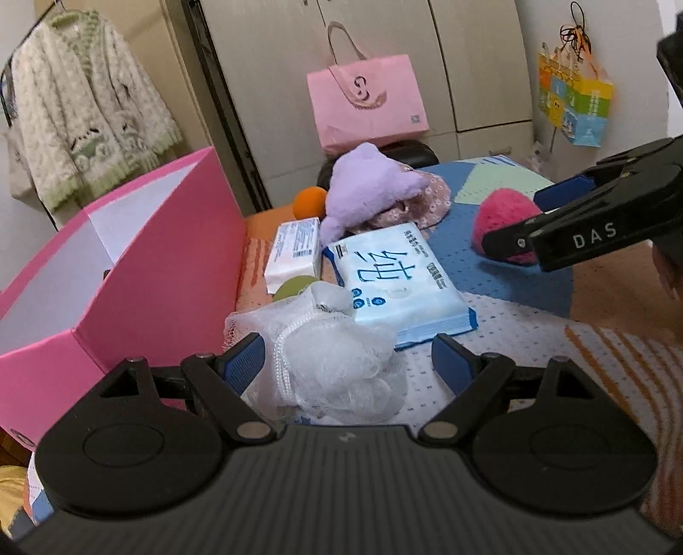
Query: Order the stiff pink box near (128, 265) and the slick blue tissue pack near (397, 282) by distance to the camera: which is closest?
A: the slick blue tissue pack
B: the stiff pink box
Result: B
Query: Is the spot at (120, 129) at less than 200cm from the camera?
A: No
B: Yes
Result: B
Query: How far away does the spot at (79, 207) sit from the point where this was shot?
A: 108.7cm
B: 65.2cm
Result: B
